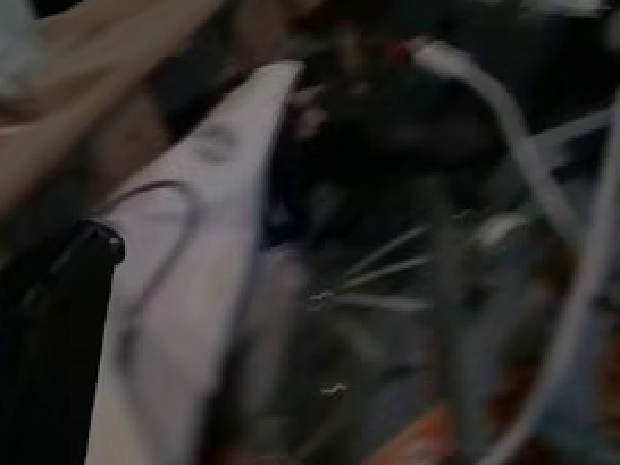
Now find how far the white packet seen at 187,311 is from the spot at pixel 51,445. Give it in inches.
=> 9.0
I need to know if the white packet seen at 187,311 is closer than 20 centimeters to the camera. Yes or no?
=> No
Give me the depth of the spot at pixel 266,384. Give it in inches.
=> 11.9
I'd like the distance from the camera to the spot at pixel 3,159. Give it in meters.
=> 0.315
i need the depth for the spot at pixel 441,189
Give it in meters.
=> 0.342
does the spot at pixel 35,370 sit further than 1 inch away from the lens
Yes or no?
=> Yes
